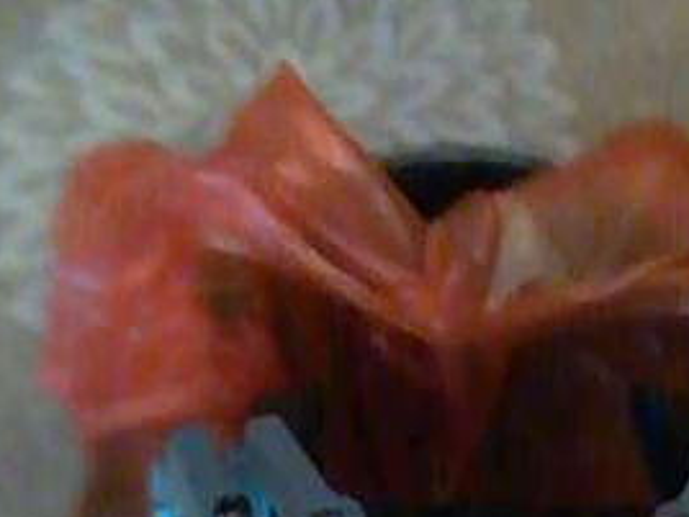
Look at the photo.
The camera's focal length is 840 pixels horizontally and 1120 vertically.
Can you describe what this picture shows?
A blurry close-up shows a crumpled, translucent orange-red plastic bag over something dark, with a pale patterned surface behind it and grey gripper parts at the bottom edge.

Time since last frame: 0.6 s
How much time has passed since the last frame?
0.6 seconds have passed since the last frame.

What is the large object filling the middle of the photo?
An orange-red plastic bag

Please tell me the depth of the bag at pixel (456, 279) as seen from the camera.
23.2 cm

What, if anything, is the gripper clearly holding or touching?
It isn't clear that the gripper is holding anything, though its grey parts are right by the thin orange-red plastic.

